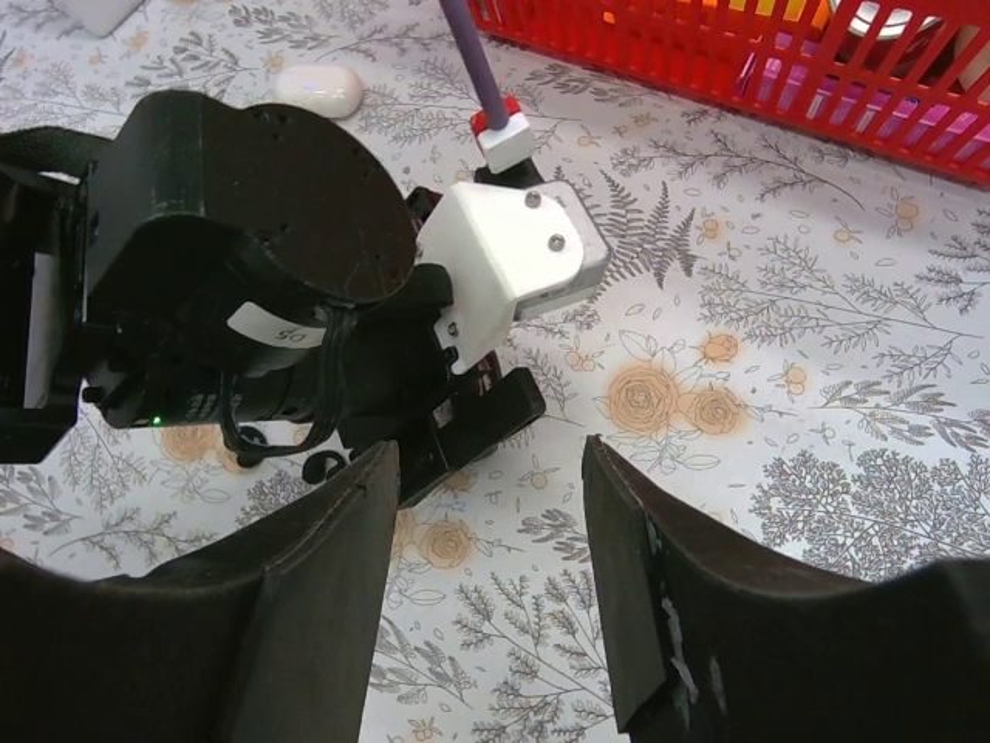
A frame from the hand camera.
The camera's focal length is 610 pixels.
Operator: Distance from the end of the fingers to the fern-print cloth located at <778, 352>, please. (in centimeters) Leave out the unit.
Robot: 26.8
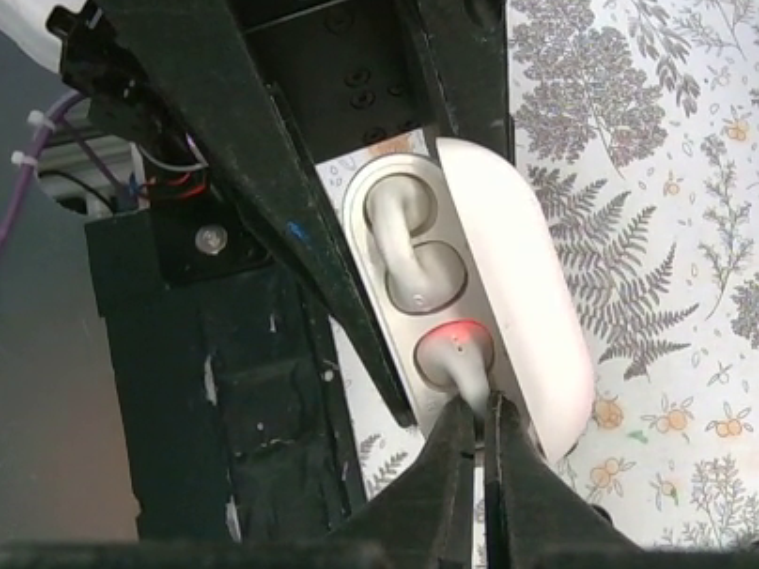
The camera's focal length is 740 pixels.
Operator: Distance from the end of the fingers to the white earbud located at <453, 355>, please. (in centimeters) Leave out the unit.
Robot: 1.4
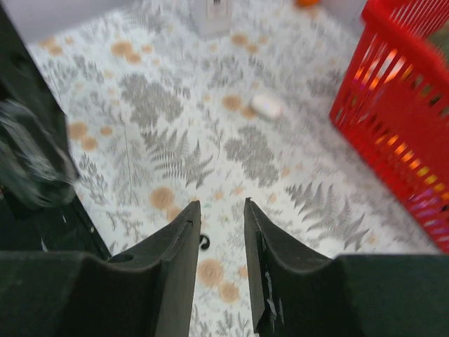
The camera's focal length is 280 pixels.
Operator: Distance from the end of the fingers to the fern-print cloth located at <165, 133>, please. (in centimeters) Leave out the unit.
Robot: 40.2
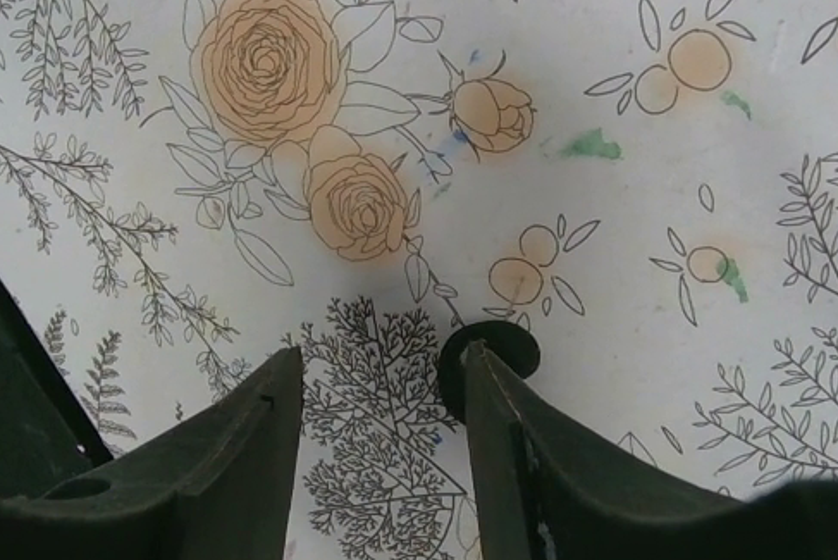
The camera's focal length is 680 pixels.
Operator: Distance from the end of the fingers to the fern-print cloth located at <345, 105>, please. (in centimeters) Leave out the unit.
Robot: 6.3
